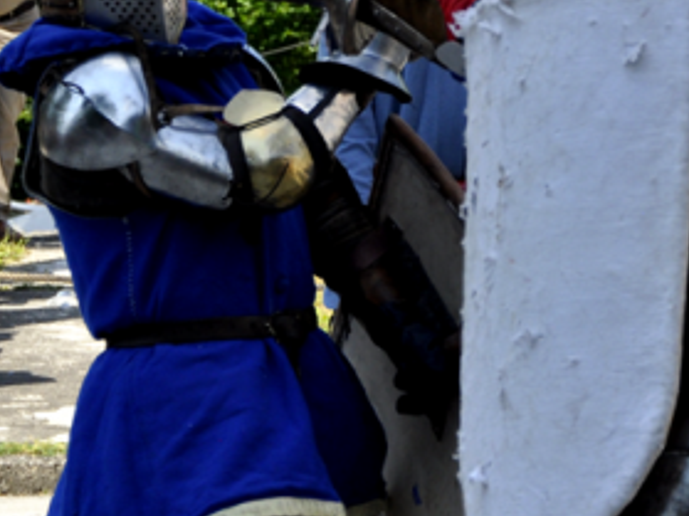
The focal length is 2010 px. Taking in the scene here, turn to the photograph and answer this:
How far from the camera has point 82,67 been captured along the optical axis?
10.2 ft

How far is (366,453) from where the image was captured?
3.38 meters

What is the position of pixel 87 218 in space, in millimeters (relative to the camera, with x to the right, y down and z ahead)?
(-419, -64, 3277)

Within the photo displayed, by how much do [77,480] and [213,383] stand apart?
289mm

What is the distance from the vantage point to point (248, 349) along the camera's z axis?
322 cm

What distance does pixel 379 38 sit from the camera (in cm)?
325

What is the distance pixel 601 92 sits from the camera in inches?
102

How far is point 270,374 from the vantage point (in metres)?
3.21

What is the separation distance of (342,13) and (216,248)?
1.40 ft

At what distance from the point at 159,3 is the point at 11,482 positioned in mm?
3955

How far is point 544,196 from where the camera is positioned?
2635mm

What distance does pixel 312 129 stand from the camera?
3.17 meters

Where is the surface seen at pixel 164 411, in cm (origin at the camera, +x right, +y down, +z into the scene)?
(-28, 24, 316)

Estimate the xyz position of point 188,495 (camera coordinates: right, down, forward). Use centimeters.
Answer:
(-24, 37, 310)

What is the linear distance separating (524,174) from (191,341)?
78cm

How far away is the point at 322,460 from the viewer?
3.22 m
